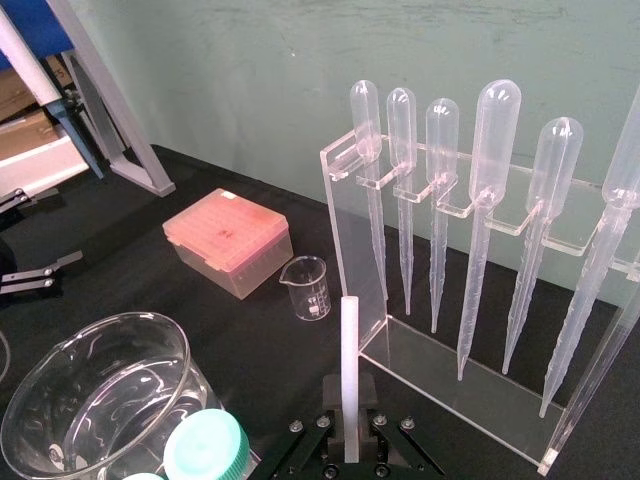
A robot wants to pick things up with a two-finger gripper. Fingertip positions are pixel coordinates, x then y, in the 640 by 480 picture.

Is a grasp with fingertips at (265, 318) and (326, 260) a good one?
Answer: Yes

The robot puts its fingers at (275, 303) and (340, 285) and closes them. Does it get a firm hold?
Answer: Yes

